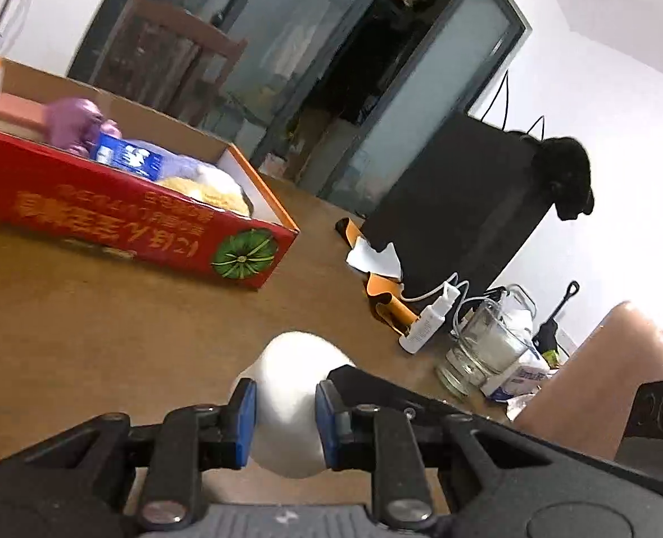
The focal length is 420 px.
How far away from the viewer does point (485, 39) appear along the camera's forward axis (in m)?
2.511

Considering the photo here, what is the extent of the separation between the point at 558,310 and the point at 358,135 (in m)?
1.628

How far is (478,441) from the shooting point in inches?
3.54

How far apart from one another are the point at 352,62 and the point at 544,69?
1531 millimetres

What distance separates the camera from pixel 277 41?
200.5 cm

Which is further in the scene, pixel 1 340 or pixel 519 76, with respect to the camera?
pixel 519 76

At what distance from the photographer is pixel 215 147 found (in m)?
0.526

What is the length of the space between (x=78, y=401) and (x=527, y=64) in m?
3.432

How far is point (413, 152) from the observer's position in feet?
9.322

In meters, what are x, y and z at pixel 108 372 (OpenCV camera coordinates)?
(-0.128, 0.059, 0.213)

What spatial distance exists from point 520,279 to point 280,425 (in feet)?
8.983

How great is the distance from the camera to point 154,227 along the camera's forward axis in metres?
0.309

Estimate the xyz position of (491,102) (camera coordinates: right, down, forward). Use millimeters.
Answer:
(1157, -1184, 2684)

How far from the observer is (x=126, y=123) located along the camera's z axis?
0.446m

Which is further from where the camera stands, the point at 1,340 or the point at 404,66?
the point at 404,66

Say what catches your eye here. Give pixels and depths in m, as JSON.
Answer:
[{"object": "wooden table", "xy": [9, 350], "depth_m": 0.175}]

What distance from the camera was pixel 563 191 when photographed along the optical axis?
0.595 metres

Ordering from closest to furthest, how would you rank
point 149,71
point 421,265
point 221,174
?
1. point 221,174
2. point 421,265
3. point 149,71
